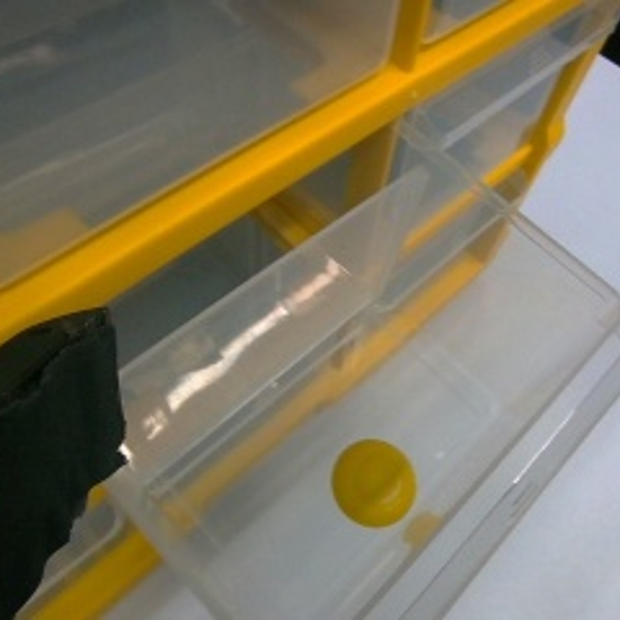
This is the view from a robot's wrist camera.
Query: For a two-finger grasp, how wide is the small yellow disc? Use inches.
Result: About 1.1 inches
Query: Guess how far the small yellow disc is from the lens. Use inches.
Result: About 7.3 inches
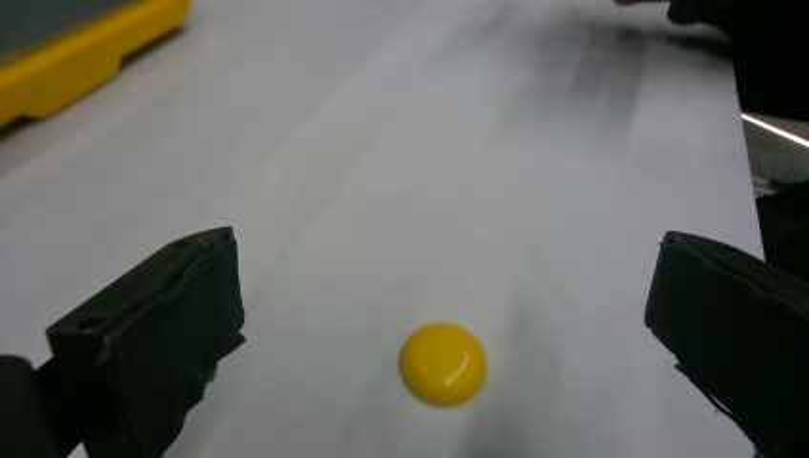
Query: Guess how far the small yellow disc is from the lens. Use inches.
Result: About 5.5 inches
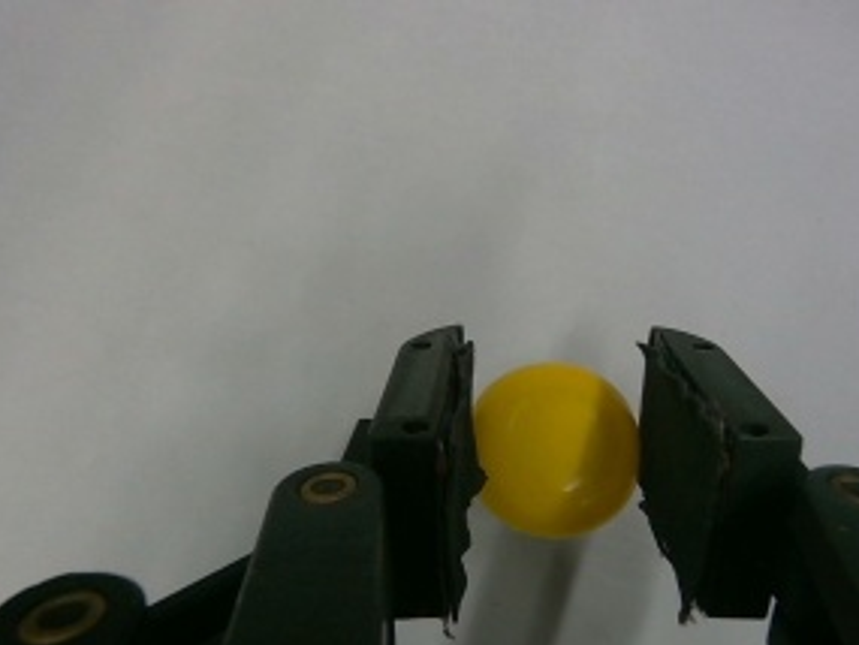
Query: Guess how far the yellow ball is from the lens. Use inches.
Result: About 3.5 inches
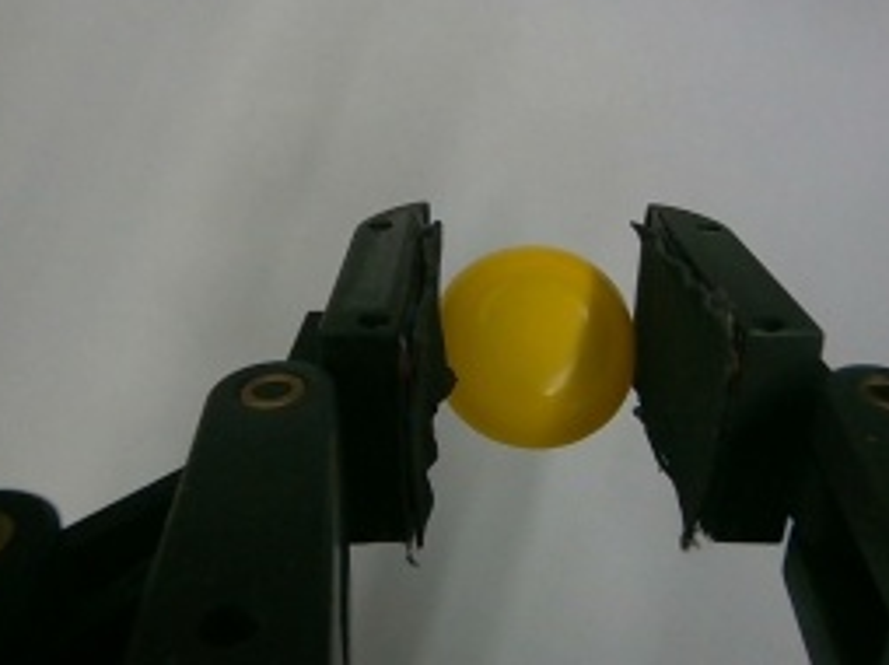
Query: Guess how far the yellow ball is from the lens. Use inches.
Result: About 3.5 inches
